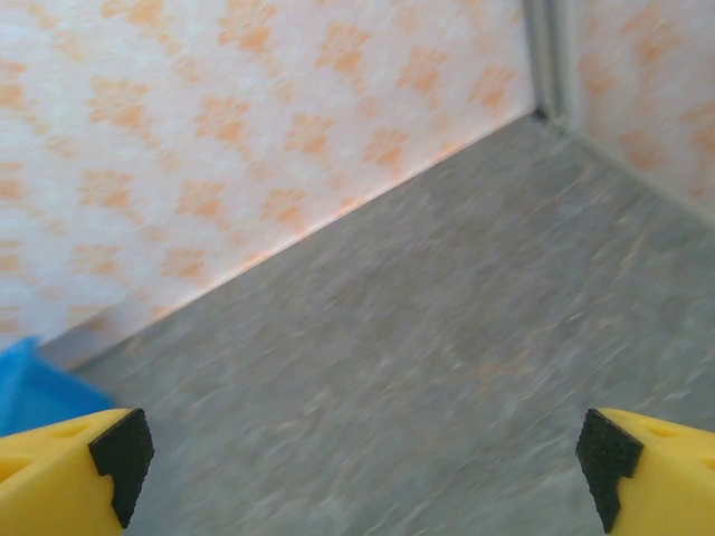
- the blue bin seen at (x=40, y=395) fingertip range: 17.4in
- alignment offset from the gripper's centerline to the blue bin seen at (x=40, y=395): left: 11.8in, then down: 8.5in
